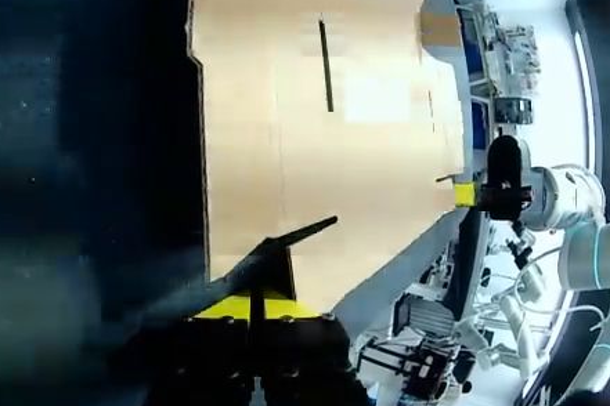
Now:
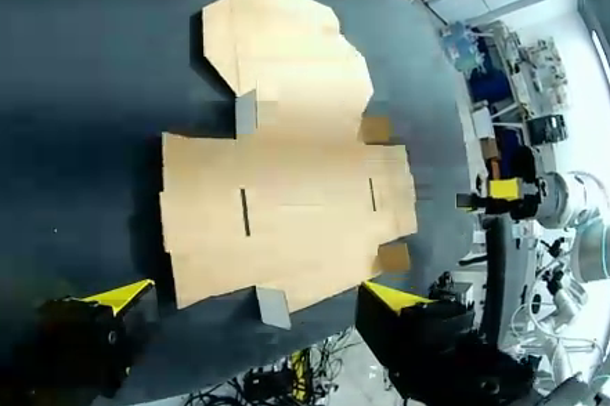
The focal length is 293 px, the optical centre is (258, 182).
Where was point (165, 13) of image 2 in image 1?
out of view
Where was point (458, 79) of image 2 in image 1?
hidden
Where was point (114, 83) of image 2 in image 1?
out of view
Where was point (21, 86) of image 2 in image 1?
out of view
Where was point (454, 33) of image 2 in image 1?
out of view
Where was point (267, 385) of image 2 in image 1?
hidden
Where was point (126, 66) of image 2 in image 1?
out of view
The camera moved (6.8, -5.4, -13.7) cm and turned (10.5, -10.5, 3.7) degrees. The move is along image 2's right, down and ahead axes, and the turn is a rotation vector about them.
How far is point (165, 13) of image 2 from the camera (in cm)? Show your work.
Same point in image 1: out of view, so can't triangulate
Estimated depth ≈ 24.4 cm
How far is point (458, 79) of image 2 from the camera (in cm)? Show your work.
Same point in image 1: hidden, so can't triangulate
Estimated depth ≈ 298.9 cm
